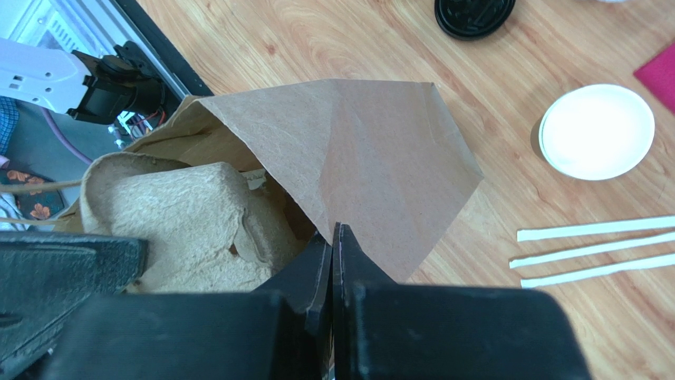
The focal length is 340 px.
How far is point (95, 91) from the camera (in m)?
0.431
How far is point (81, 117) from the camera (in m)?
0.439
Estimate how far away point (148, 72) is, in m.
0.553
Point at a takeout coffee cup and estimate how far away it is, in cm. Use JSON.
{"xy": [596, 127], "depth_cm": 31.5}
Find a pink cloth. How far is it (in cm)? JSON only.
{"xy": [655, 74], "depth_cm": 37.7}
